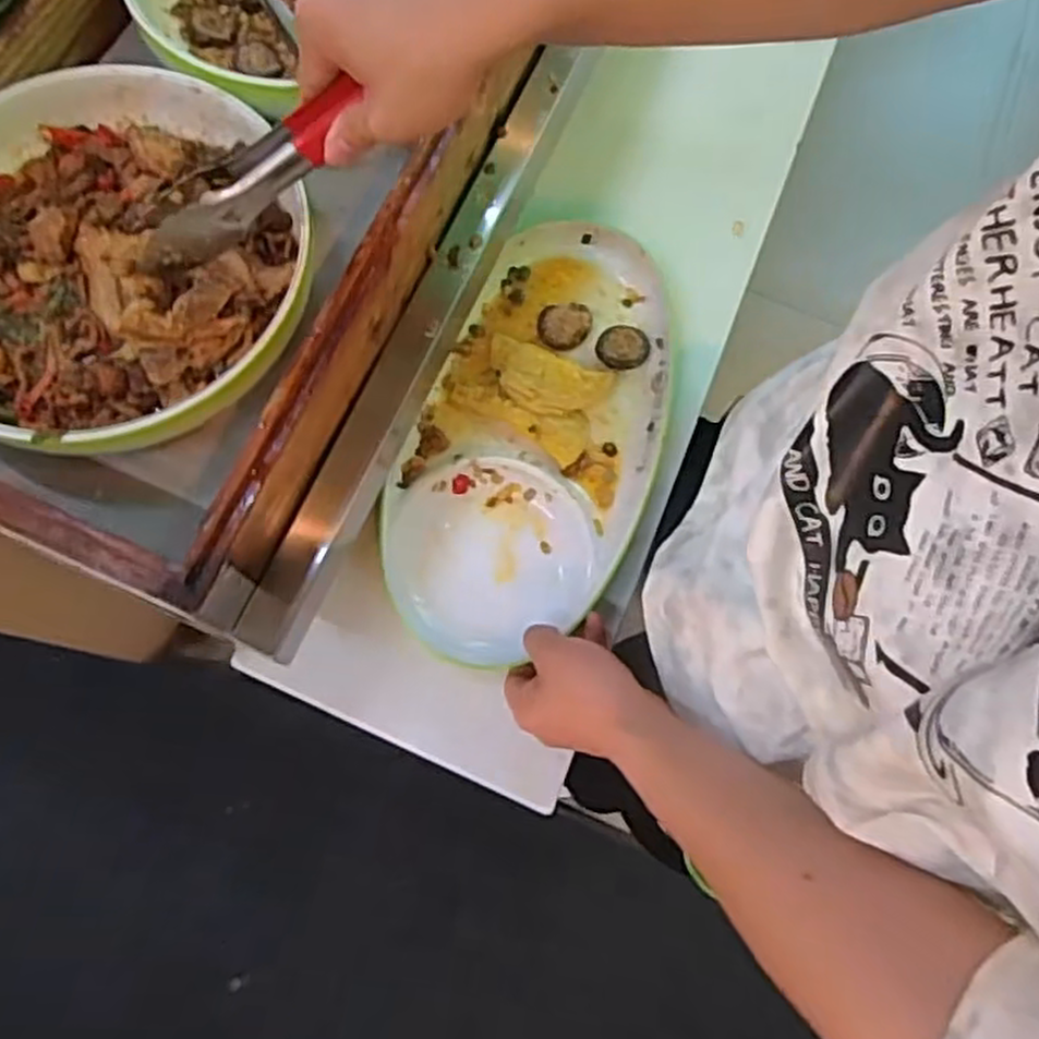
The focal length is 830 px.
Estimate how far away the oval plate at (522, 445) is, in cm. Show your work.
Edge pixels: (636, 243), (440, 655)
Physical size ≈ 35.7 cm
Size in pixels = √((636 - 440)² + (655 - 243)²) = 456 px
Depth = focal length × physical size / size in pixels = 830 × 35.7 / 456 = 65.0 cm
